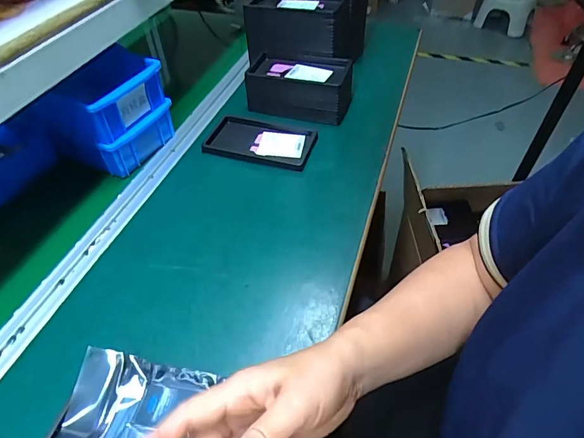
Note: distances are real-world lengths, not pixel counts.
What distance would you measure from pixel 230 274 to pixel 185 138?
29.4cm

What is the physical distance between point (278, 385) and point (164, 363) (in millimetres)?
171

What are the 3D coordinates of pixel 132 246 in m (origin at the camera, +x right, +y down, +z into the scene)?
(-0.198, 0.034, 0.509)

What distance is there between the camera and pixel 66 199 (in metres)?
0.619

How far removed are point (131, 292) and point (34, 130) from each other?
31.3 cm

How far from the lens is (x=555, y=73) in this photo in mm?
2183

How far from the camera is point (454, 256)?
15.58 inches

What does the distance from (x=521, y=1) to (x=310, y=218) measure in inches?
98.41

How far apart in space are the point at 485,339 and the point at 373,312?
0.086 meters

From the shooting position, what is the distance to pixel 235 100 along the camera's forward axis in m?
0.717

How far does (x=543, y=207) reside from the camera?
0.271 metres

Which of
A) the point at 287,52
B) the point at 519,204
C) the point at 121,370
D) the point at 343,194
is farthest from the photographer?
the point at 287,52

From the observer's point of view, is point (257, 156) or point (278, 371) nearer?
point (278, 371)

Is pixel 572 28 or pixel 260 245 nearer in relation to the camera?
pixel 260 245

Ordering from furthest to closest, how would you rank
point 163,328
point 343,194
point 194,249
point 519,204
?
point 343,194, point 194,249, point 163,328, point 519,204

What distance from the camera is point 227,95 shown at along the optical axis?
0.739m

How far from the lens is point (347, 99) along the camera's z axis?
64.6 centimetres

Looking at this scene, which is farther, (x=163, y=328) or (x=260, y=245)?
(x=260, y=245)

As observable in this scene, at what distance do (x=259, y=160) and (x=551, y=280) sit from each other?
0.439 meters

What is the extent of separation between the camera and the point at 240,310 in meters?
0.443

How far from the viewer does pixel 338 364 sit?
28.3 cm

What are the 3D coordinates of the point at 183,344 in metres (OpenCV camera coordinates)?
(-0.109, 0.126, 0.414)

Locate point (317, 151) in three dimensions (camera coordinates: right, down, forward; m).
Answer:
(0.038, -0.103, 0.622)
